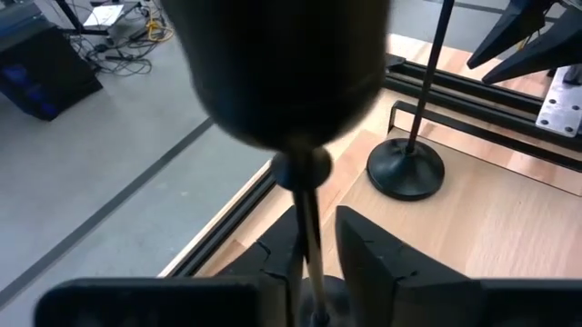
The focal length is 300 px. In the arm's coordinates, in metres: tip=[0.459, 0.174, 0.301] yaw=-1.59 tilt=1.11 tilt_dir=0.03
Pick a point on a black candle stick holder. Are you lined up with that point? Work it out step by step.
Black candle stick holder: at (307, 209)
Going straight down, the gripper lands at: (325, 313)
Error right in the picture ≈ -0.004 m
Error up in the picture ≈ -0.015 m (as if seen from straight overhead; perspective puts the point's pixel above the landing spot)
Picture right, in the arm's axes = (cos(yaw), sin(yaw)) = (cos(-1.59), sin(-1.59)) = (-0.019, -1.000)
Picture up, in the arm's axes = (-sin(yaw), cos(yaw)) = (1.000, -0.019)
Move = error right · picture right + error up · picture up = -0.004 · (-0.019, -1.000) + (-0.015) · (1.000, -0.019) = (-0.015, 0.004) m
New position = tip + move = (0.459, 0.174) + (-0.015, 0.004) = (0.444, 0.178) m
Length of the move = √((-0.015)² + 0.004²) = 0.016 m
Lined up (within 0.02 m)? 0.016 < 0.02, so yes
